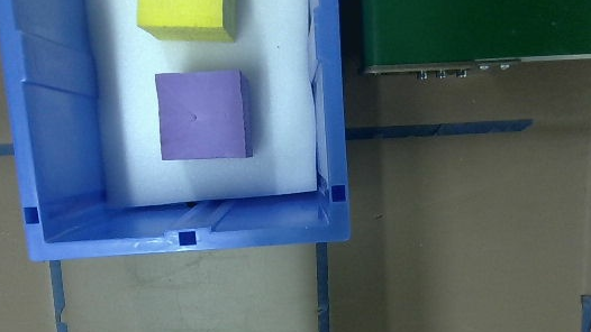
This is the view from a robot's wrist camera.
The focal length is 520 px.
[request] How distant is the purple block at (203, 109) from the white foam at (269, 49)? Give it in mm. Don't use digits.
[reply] Eighty-six millimetres.
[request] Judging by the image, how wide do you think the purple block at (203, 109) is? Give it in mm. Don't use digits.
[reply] Sixty-four millimetres.
